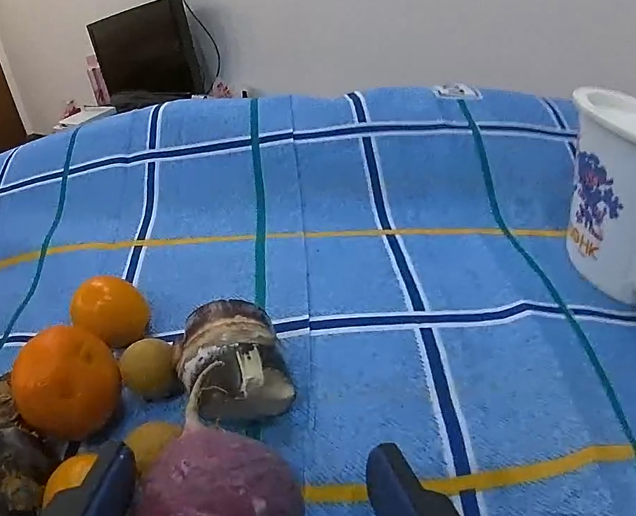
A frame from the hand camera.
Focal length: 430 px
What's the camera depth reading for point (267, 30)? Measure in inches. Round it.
55 in
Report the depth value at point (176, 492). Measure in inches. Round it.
3 in
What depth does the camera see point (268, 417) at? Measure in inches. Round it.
6 in
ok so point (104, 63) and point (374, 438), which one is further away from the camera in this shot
point (104, 63)
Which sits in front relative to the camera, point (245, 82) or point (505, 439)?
point (505, 439)
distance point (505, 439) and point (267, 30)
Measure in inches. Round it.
61 in
